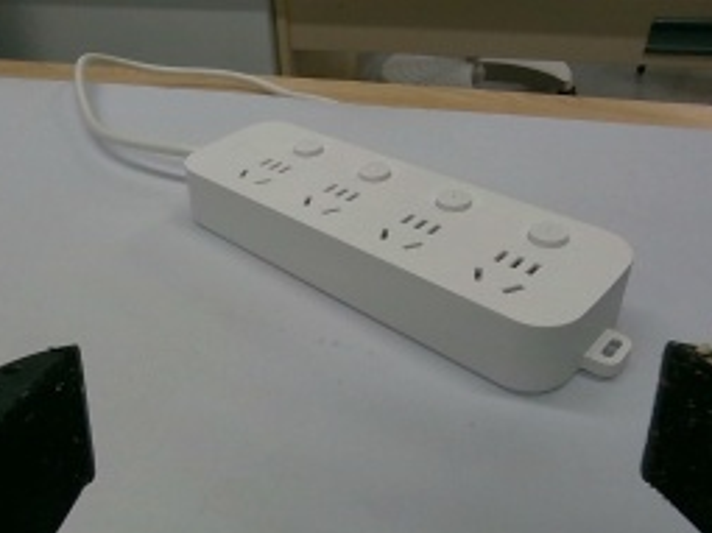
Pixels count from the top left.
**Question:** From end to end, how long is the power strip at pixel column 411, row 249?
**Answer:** That's around 7.7 in.

